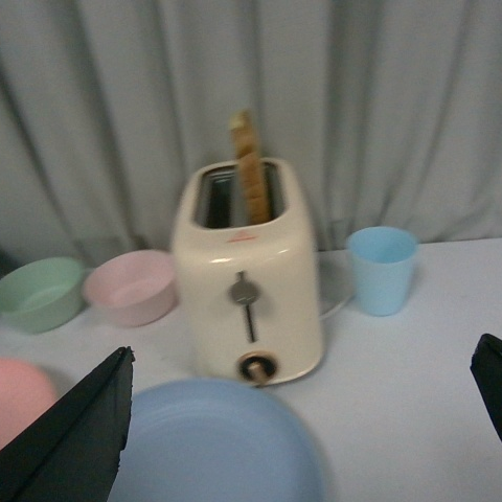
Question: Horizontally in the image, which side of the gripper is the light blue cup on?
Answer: Right

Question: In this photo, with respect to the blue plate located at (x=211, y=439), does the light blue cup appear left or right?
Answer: Right

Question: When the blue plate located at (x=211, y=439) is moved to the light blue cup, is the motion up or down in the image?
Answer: Up

